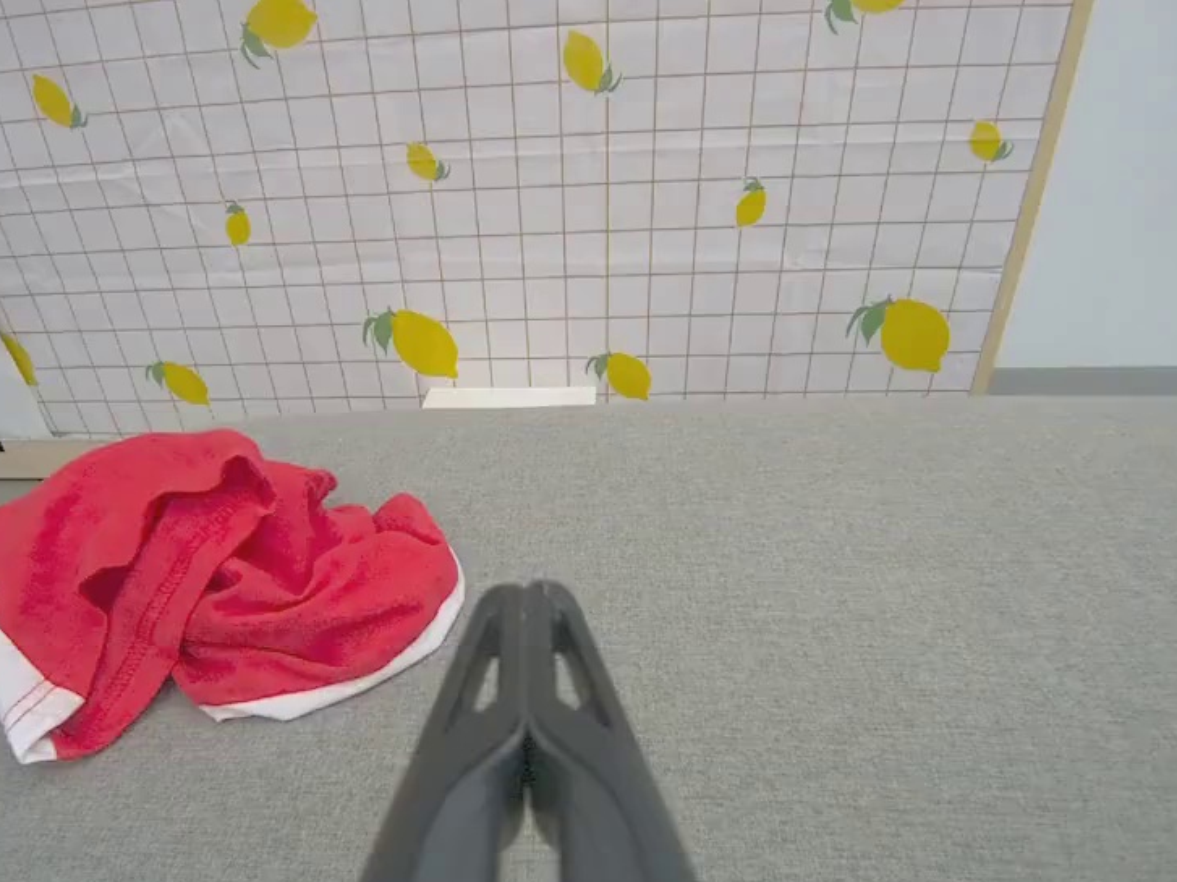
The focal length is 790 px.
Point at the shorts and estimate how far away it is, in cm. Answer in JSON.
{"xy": [172, 581], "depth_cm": 29.6}
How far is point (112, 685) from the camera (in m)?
0.30
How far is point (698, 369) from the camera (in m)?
0.98
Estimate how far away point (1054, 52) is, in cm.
74.1
